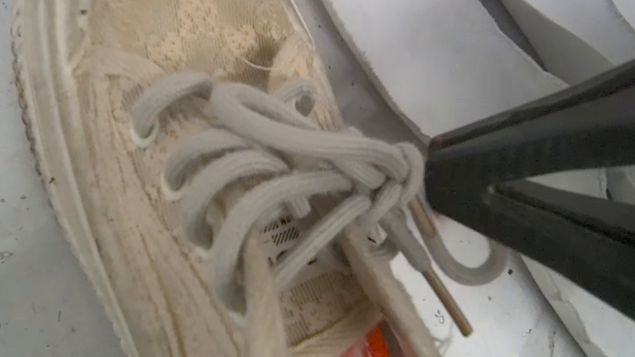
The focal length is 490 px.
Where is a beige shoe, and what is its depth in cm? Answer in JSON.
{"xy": [132, 30], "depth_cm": 14.6}
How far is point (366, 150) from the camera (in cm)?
9.9
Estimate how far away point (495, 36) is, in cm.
23.3
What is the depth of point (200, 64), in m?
0.154
